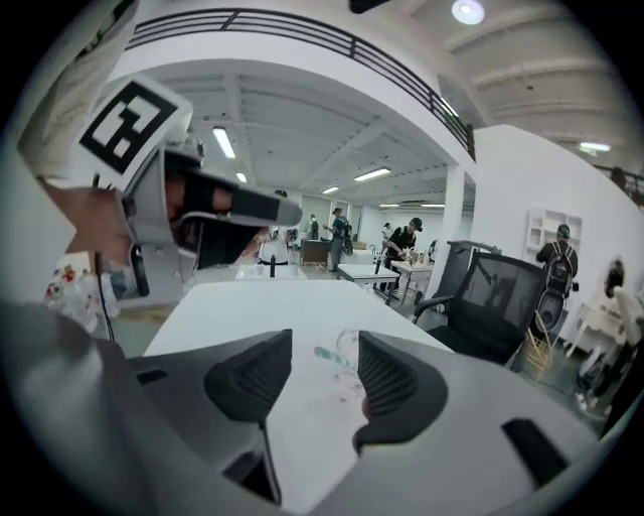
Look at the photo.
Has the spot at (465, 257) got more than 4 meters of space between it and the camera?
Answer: No.
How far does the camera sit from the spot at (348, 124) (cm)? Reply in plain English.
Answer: Along the camera's viewing axis, the spot at (348, 124) is 195 centimeters out.
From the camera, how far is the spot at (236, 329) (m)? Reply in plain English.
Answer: Along the camera's viewing axis, the spot at (236, 329) is 0.37 meters out.
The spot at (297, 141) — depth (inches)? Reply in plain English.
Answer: The depth of the spot at (297, 141) is 105 inches.
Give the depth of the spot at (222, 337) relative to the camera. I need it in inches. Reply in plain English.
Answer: The distance from the camera to the spot at (222, 337) is 13 inches.
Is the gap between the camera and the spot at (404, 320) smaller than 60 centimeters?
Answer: Yes.
